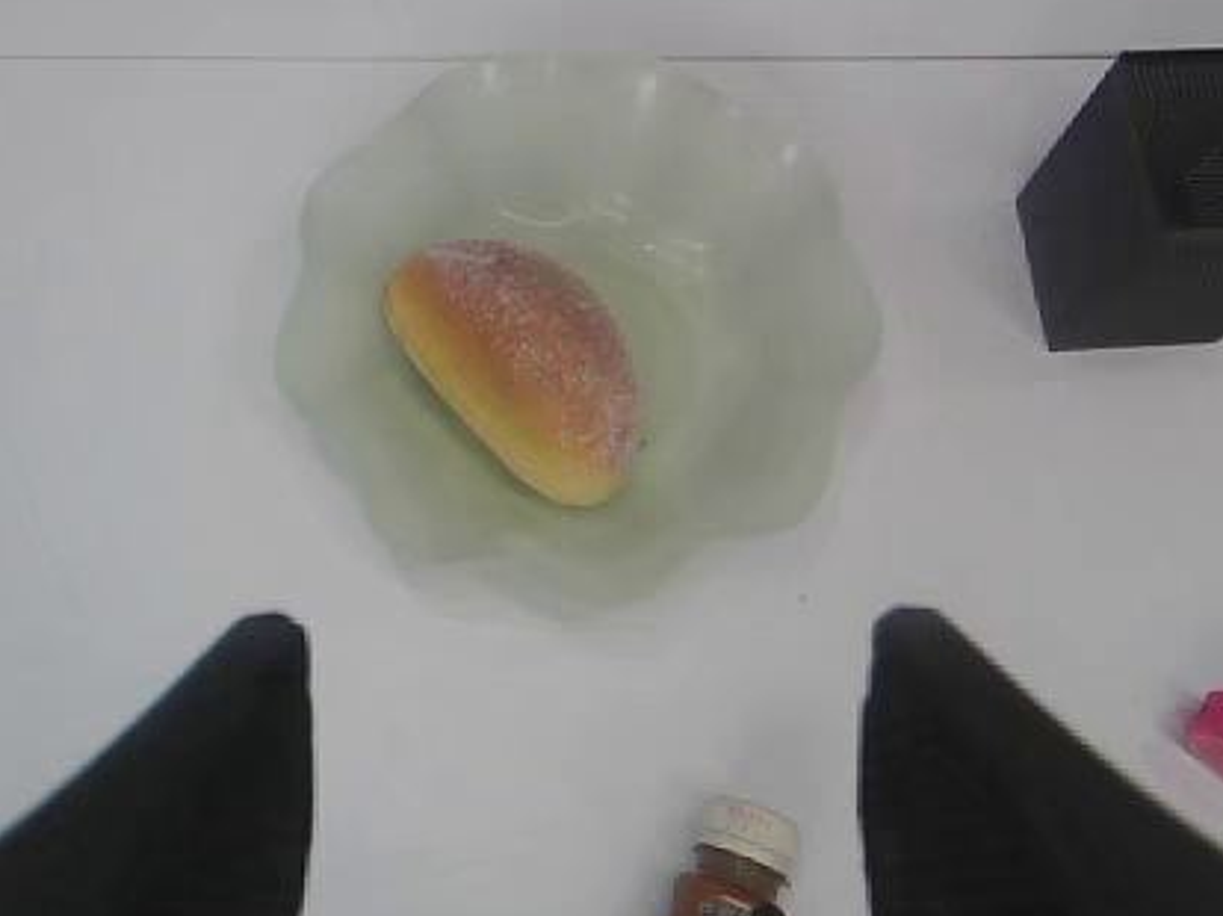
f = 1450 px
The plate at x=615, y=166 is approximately 21 cm in width.
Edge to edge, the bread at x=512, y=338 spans 6 cm.
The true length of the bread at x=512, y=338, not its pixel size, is 11 cm.
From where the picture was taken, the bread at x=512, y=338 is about 51 cm away.
